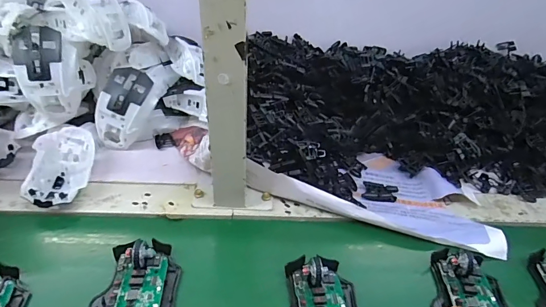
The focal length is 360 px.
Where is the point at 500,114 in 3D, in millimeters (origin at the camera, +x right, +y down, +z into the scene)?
(350, -60, 553)

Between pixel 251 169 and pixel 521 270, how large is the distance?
324 mm

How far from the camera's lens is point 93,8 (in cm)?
42.3

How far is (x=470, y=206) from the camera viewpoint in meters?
0.464

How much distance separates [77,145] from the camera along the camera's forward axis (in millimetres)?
467

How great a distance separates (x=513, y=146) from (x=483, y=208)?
0.427ft

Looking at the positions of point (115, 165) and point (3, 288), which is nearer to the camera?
point (3, 288)

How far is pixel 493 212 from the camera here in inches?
18.11

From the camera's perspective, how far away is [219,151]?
37.4 cm

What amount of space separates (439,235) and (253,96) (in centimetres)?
29.9

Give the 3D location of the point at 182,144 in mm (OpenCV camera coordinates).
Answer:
(-128, -13, 511)

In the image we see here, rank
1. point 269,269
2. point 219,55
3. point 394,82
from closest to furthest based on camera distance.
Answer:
1. point 219,55
2. point 269,269
3. point 394,82

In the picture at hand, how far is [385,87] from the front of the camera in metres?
0.565

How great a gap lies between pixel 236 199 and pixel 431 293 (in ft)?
0.756

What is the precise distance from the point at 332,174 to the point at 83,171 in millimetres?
317

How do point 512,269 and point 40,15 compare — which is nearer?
point 512,269

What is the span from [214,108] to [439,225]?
0.998ft

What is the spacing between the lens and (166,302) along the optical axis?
1.102 ft

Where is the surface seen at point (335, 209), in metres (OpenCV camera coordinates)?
(0.075, 0.067, 0.427)

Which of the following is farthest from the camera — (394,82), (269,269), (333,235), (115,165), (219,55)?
(394,82)

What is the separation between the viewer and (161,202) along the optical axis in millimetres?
435

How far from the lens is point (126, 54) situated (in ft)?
1.660

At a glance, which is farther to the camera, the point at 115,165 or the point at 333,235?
the point at 115,165
